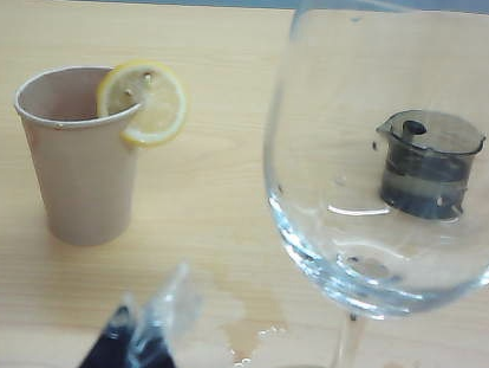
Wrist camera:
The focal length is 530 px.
Looking down the gripper's axis, how far ahead of the tips is the lemon slice at pixel (143,101) (millimetres)?

Roughly 198 mm.

aim check on the lemon slice at pixel (143,101), tolerance 20 mm
(yes/no)

No.

